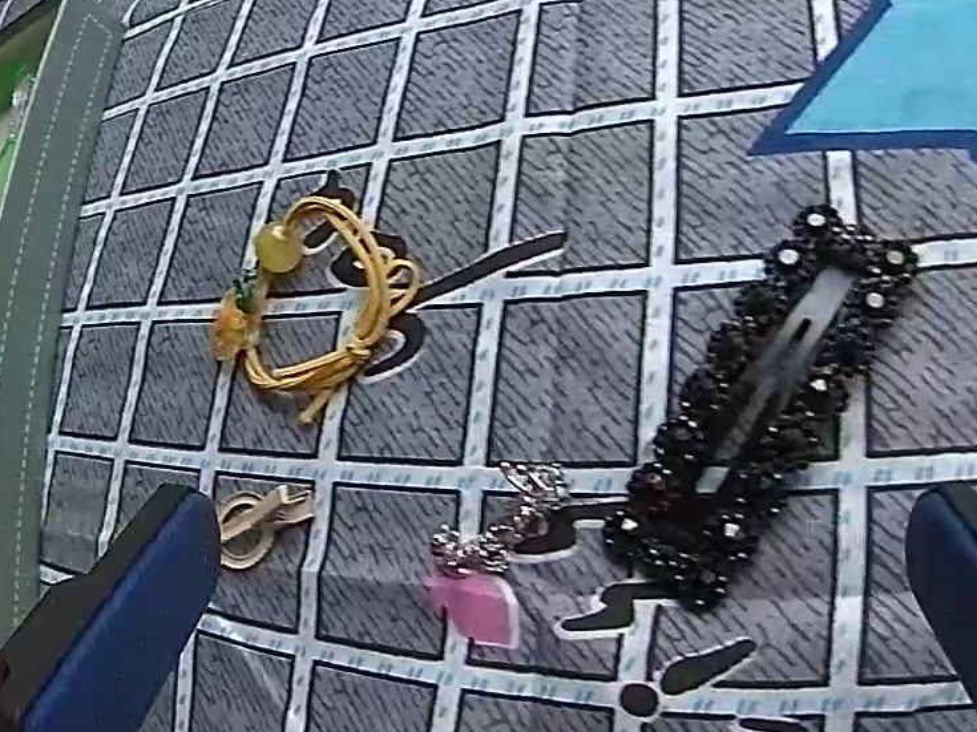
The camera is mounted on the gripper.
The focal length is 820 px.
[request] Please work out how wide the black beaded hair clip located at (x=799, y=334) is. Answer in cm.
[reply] 2.8 cm
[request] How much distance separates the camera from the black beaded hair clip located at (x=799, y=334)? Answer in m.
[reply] 0.150 m
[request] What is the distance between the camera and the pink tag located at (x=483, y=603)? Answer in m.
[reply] 0.157 m
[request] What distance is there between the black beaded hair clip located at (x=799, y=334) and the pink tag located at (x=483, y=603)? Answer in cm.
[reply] 8.3 cm
